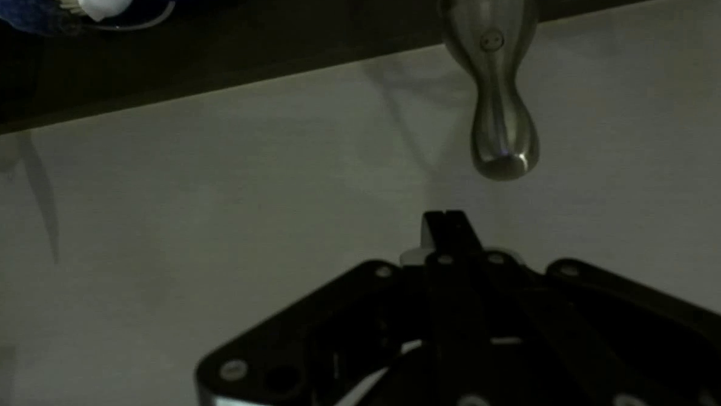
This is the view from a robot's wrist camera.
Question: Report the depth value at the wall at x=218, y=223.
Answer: 38 cm

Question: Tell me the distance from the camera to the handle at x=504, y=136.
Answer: 18 cm

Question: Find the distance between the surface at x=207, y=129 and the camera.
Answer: 40 cm

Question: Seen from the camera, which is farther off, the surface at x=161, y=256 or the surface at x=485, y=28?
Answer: the surface at x=161, y=256

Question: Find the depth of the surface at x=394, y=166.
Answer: 34 cm

